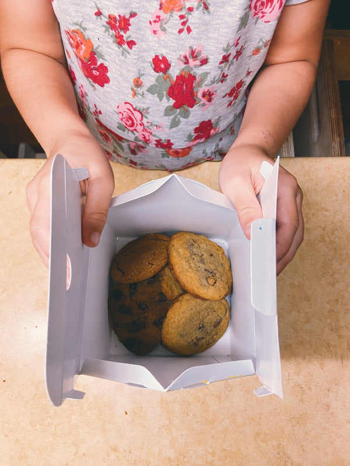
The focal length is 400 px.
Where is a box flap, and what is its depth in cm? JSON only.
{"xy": [58, 279], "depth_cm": 22.7}
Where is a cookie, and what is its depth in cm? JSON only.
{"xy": [137, 314], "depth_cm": 36.8}
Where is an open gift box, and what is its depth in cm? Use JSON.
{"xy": [91, 274], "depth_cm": 31.1}
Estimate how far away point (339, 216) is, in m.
0.414
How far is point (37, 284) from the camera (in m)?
0.390
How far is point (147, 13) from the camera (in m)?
0.318
